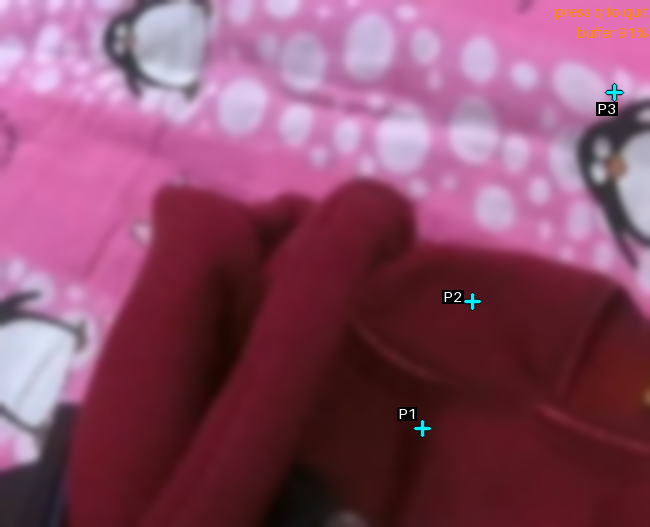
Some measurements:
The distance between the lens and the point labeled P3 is 16.9 centimetres.
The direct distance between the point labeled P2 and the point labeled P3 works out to 8.6 centimetres.
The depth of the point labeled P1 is 14.6 centimetres.
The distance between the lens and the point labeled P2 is 16.3 centimetres.
